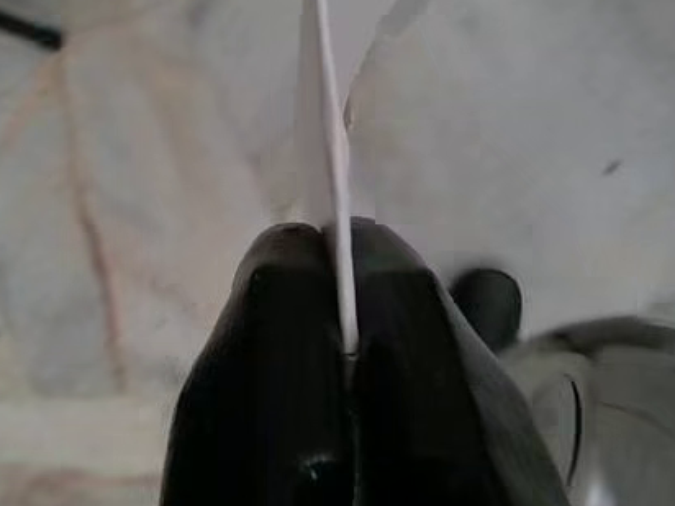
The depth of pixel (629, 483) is 26.4 centimeters.
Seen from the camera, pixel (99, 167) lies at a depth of 69.0 centimeters.
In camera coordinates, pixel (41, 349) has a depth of 70.0 centimeters.
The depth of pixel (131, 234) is 68.9 centimeters.
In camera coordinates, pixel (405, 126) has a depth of 66.6 centimeters.
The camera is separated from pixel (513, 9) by 66.0 centimeters.
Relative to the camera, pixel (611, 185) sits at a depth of 65.7 centimeters.
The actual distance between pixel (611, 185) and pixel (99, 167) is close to 52.5 centimeters.
